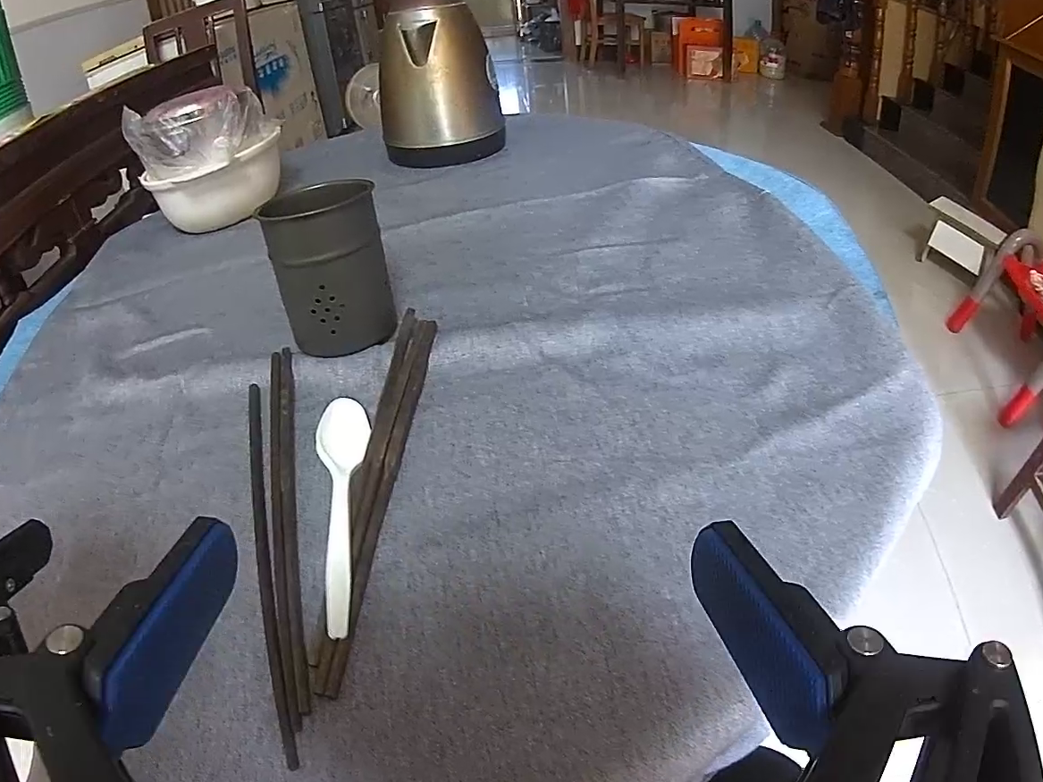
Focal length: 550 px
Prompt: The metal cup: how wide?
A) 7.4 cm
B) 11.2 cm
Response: A

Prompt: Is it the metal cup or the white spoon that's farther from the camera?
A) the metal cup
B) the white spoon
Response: A

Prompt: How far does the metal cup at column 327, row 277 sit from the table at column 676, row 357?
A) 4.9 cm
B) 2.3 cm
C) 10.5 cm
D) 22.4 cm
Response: D

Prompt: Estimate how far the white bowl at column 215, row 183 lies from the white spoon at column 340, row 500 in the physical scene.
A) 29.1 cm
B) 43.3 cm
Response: B

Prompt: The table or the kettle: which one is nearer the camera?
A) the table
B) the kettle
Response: A

